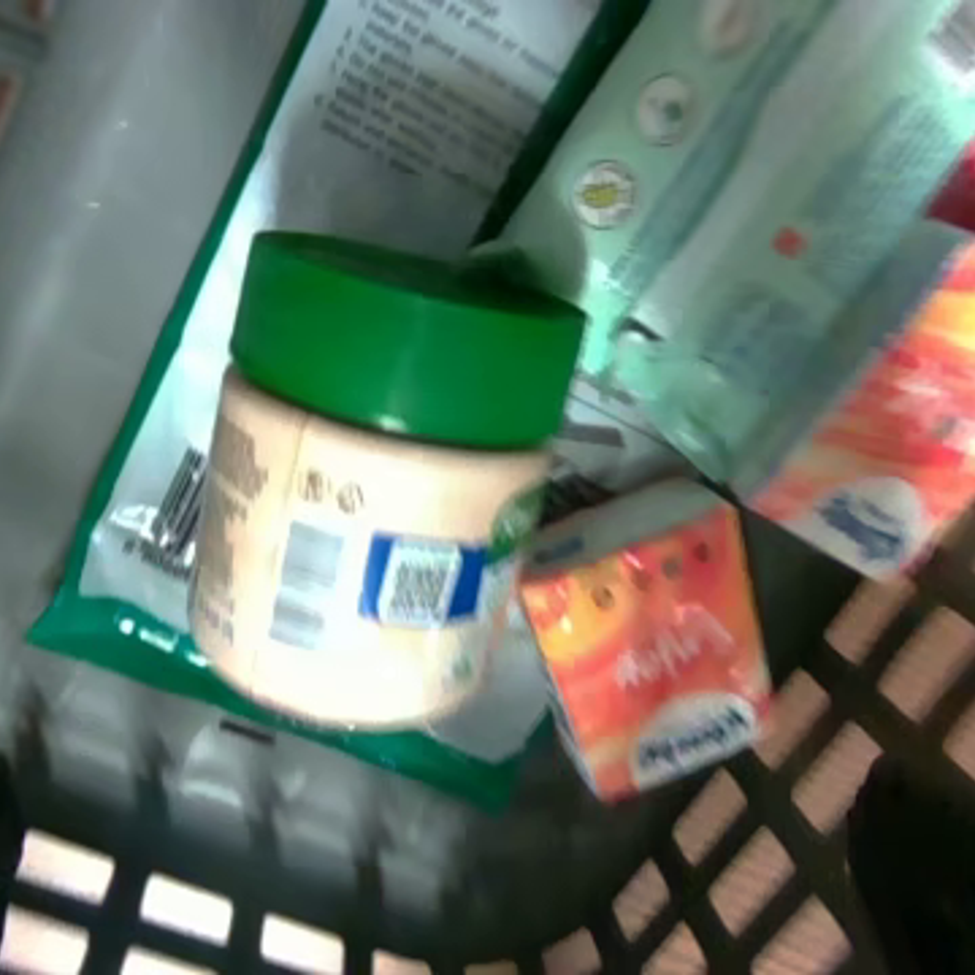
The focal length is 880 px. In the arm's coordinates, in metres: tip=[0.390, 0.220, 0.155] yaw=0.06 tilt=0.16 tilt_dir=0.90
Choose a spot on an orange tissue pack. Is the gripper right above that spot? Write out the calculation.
Orange tissue pack: pixel (635, 594)
Going straight down, the gripper lands at: (383, 561)
Gap right in the picture: about 0.060 m
Gap up in the picture: about -0.026 m
Picture right, in the arm's axes = (cos(yaw), sin(yaw)) = (cos(0.06), sin(0.06)) = (0.998, 0.060)
Picture up, in the arm's axes = (-sin(yaw), cos(yaw)) = (-0.060, 0.998)
Move = gap right * picture right + gap up * picture up = 0.060 * (0.998, 0.060) + (-0.026) * (-0.060, 0.998) = (0.061, -0.022) m
New position = tip + move = (0.390, 0.220) + (0.061, -0.022) = (0.451, 0.198) m
Length of the move = sqrt(0.061^2 + (-0.022)^2) = 0.065 m
Lined up (within 0.02 m)? 0.065 >= 0.02, so no
